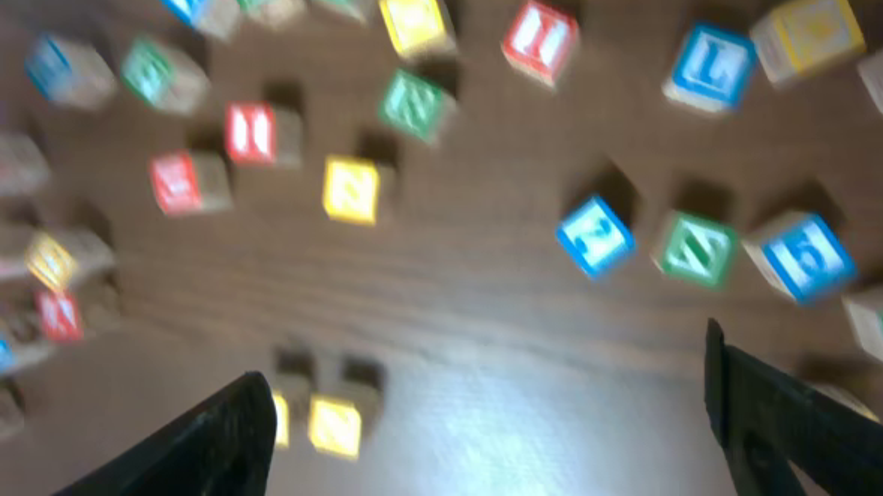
The left/right gap between the gripper fingers and the yellow block at pixel <351, 188> measures 7.1 cm left.
The lateral correction needed for the blue-faced cube at pixel <594, 236> is to the right.
